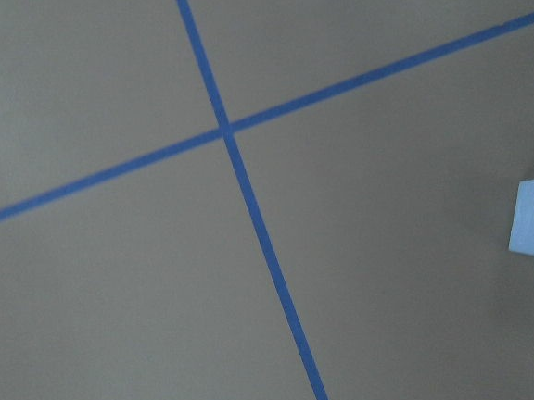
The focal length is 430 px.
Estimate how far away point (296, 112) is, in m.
0.397
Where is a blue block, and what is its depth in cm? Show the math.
Pixel: (530, 219)
Edges: (528, 181), (528, 254)
Apparent size = 254 - 181 = 73 px
Real size ≈ 6.4 cm
Distance = focal length · real size / apparent size = 430 · 6.4 / 73 = 37.7 cm
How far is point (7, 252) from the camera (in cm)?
40.2
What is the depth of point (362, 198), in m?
0.391
